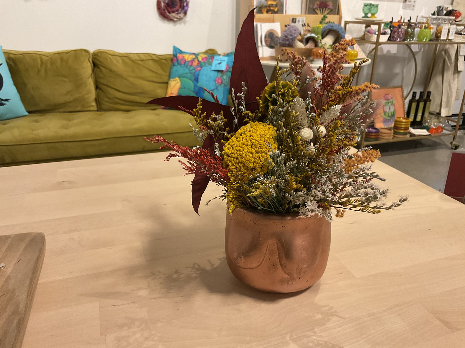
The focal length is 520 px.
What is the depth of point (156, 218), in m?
1.600
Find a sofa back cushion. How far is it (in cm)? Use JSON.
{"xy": [130, 79], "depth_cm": 324.0}
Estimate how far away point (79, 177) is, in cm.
182.1
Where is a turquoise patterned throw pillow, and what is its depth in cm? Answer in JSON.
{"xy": [200, 74], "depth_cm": 322.5}
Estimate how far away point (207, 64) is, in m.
3.240
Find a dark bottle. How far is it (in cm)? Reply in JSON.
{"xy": [419, 110], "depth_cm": 410.2}
